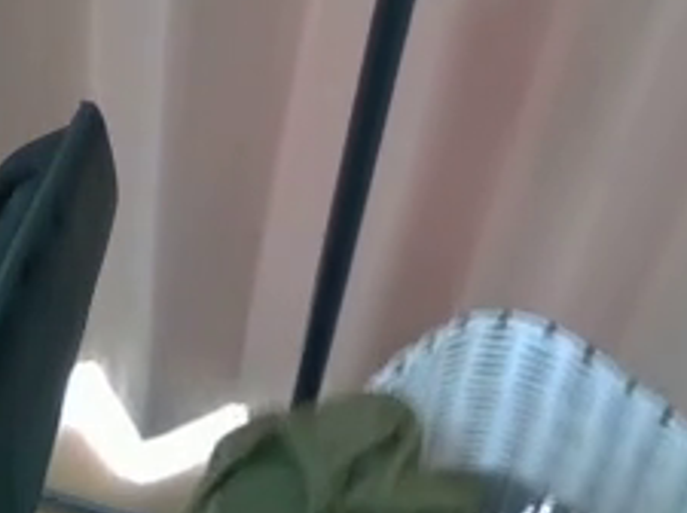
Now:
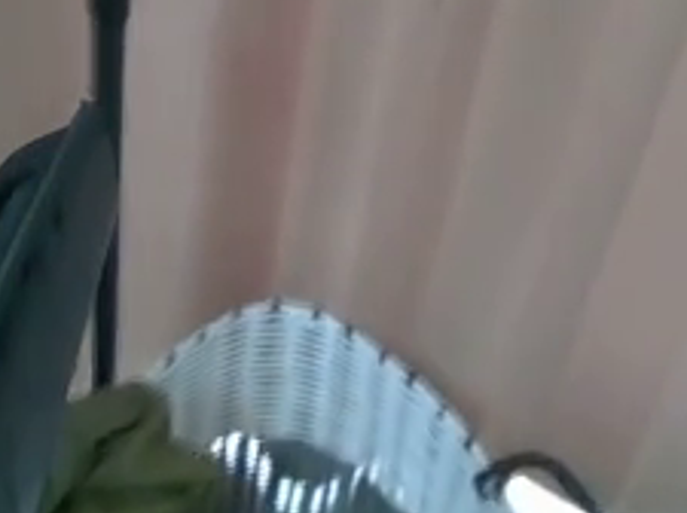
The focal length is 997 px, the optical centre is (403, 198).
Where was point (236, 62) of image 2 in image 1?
[469, 49]
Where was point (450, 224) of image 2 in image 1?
[664, 250]
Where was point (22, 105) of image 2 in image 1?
[230, 78]
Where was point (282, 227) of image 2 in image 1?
[481, 237]
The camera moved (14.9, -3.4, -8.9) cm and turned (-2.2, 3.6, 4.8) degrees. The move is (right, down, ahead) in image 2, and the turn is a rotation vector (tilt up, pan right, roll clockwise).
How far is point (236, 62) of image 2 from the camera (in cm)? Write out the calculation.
Same point in image 1: (469, 49)
Lens distortion: small
Corrected for the turn = (469, 49) rotated by (2.2, -3.6, -4.8) degrees = (392, 8)
Disparity in x = 392 − 236 = 156 px
Pixels from centre = 392 − 403 = -11 px
Depth = (focal length × move right − pixels from centre × move ahead) ÷ disparity = (997 × 14.9 − (-11) × (-8.9)) ÷ 156 = (14855.3 − 97.9) ÷ 156 = 14757.4 ÷ 156 = 94.6 cm
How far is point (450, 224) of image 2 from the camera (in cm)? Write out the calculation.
Same point in image 1: (664, 250)
Lens distortion: small
Corrected for the turn = (664, 250) rotated by (2.2, -3.6, -4.8) degrees = (600, 192)
Disparity in x = 600 − 450 = 150 px
Pixels from centre = 600 − 403 = 197 px
Depth = (focal length × move right − pixels from centre × move ahead) ÷ disparity = (997 × 14.9 − 197 × (-8.9)) ÷ 150 = (14855.3 − (-1753.3)) ÷ 150 = 16608.6 ÷ 150 = 110.7 cm
